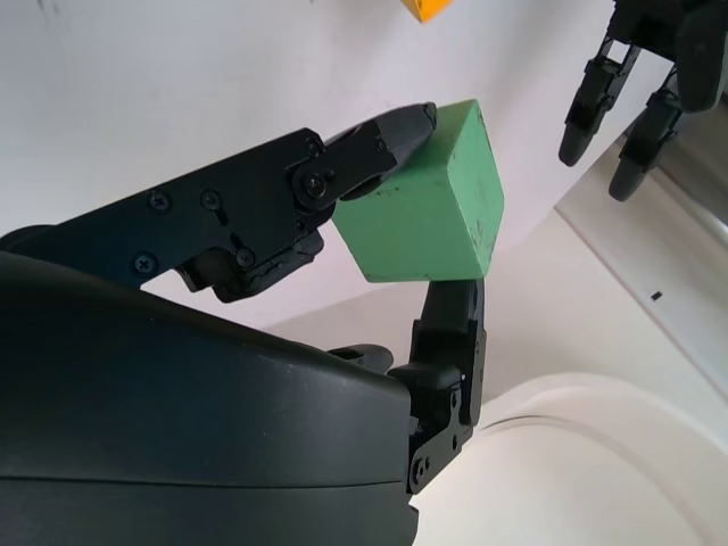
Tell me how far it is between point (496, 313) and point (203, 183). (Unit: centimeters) Roughly 91.3 cm.
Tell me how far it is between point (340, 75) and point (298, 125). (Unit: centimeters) Roughly 5.2 cm.
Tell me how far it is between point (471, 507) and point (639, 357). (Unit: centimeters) Roughly 48.6 cm.
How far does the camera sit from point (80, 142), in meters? It's roughly 0.283 m from the lens.
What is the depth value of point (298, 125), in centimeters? Roughly 36.4 cm.
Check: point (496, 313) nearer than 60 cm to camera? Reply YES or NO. NO
